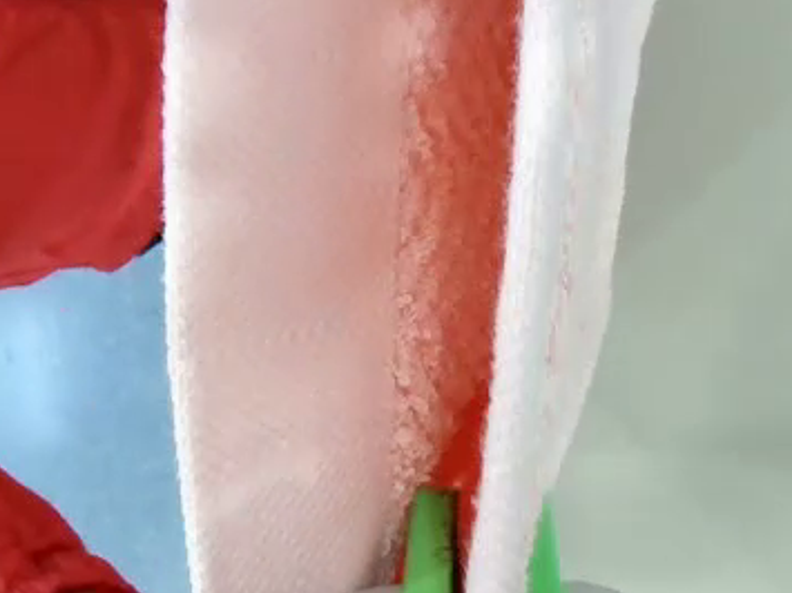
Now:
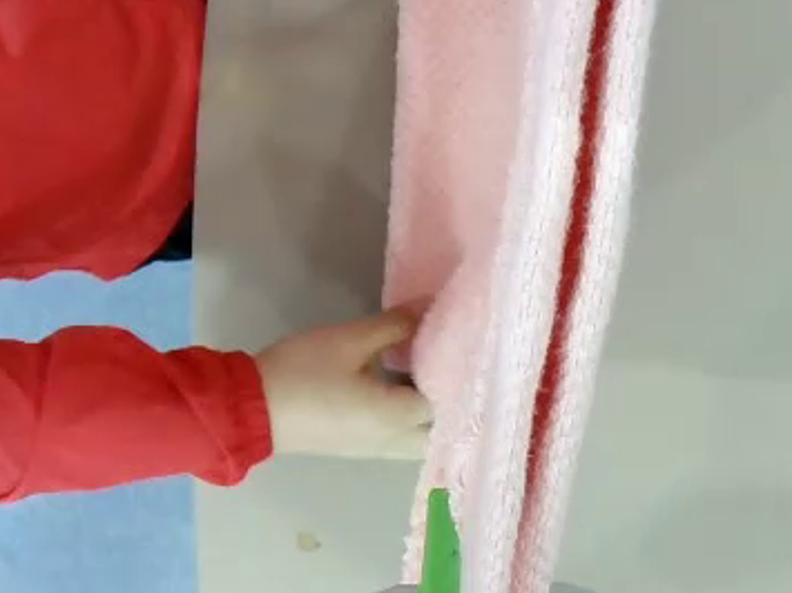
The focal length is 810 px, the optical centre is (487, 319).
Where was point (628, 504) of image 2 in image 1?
[640, 445]
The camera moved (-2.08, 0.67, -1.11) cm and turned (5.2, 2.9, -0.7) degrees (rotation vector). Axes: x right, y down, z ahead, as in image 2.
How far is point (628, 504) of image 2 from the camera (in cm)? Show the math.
In image 1: (640, 445)
Lens distortion: small
Corrected for the turn = (640, 445) rotated by (-5.2, -2.9, 0.7) degrees = (598, 522)
Shift in x = 598 − 628 = -30 px
Pixels from centre = 598 − 487 = 111 px
Depth = (focal length × move right − pixels from centre × move ahead) ÷ shift = (810 × (-2.08) − 111 × (-1.11)) ÷ (-30) = (-1684.8 − (-123.21)) ÷ (-30) = -1561.59 ÷ (-30) = 52.1 cm
